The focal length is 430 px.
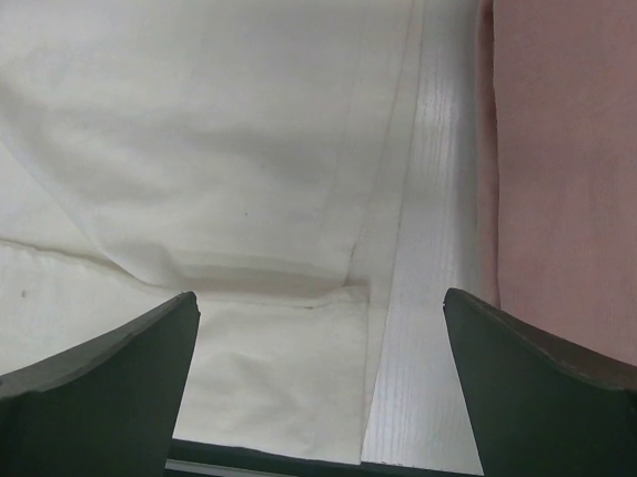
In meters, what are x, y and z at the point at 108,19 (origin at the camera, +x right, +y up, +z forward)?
(-0.104, 0.108, 0.217)

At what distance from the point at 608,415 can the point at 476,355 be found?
0.182 feet

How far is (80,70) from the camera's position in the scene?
8.87 inches

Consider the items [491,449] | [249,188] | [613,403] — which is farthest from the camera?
[249,188]

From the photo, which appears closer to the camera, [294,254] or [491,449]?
[491,449]

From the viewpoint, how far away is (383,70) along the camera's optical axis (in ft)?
0.68

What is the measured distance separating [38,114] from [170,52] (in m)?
0.08

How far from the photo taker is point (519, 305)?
18.5 cm

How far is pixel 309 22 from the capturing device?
0.674 ft

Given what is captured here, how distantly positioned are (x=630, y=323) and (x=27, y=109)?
1.015 feet

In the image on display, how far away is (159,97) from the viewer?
0.22 m

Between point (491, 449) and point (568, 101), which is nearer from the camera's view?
point (491, 449)

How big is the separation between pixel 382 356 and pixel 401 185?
101 mm

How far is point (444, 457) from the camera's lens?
267 mm

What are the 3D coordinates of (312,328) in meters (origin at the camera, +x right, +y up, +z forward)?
(-0.003, -0.052, 0.248)

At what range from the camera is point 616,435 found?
0.201 feet

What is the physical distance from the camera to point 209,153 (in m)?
0.23

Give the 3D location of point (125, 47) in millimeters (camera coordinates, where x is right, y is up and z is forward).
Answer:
(-96, 96, 219)

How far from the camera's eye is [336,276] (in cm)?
23.8

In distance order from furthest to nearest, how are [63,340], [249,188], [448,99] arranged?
[63,340] → [249,188] → [448,99]

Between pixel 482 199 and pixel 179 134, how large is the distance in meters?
0.15

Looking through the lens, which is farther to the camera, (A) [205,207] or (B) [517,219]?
(A) [205,207]
